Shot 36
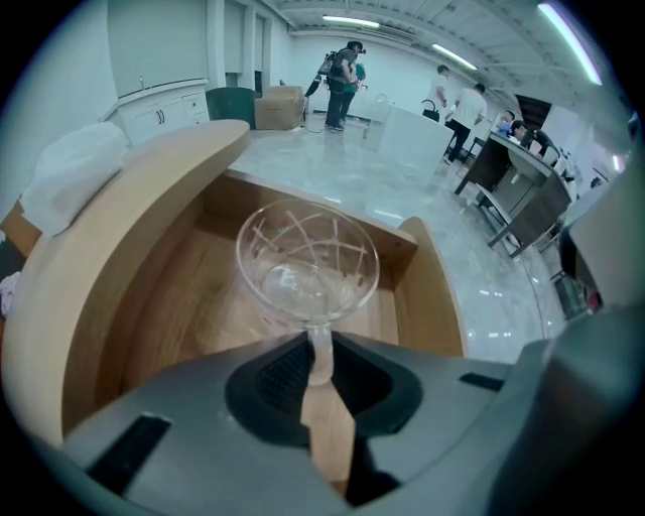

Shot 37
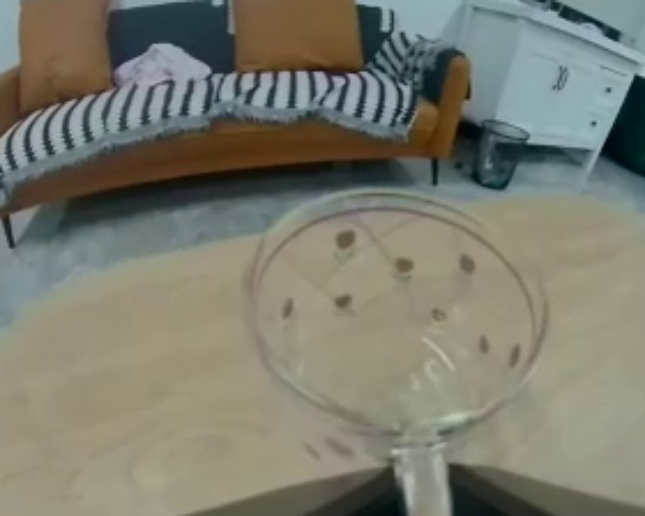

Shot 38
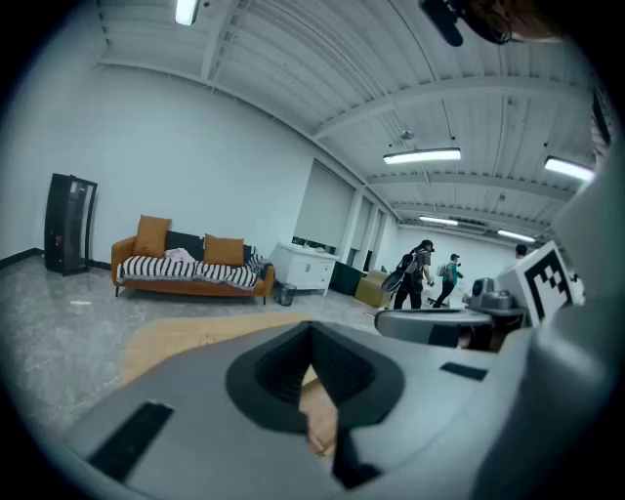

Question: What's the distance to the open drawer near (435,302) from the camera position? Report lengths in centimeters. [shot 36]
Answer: 14.0 centimeters.

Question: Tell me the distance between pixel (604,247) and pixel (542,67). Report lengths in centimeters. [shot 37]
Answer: 144.8 centimeters.

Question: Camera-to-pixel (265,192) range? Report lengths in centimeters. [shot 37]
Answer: 136.1 centimeters.

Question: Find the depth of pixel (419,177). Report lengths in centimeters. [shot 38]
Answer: 252.8 centimeters.

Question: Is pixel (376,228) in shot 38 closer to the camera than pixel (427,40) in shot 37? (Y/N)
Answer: N.

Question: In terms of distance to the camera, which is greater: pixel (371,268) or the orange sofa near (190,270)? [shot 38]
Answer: Pixel (371,268).

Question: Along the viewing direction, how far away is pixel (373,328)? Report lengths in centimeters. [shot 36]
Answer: 17.6 centimeters.

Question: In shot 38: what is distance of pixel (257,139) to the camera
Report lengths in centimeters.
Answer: 180.2 centimeters.

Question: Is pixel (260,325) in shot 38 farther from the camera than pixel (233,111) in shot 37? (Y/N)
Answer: N.

